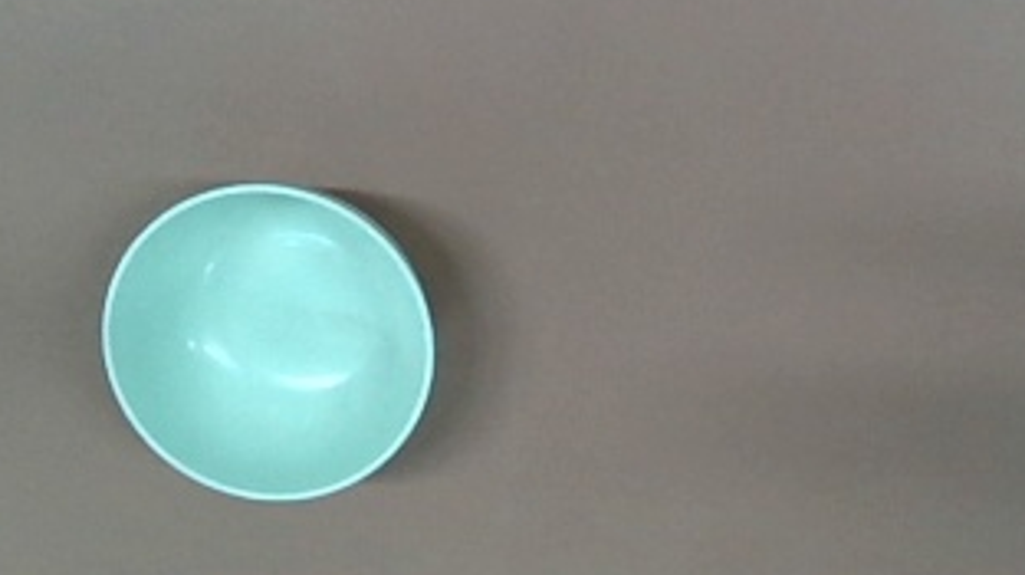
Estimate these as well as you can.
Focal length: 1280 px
The green bowl at (271, 330) less wide than 23 cm? Return JSON.
=> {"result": true}
Give the depth of the green bowl at (271, 330) relative to the camera. In cm, please. Return JSON.
=> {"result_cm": 56.2}
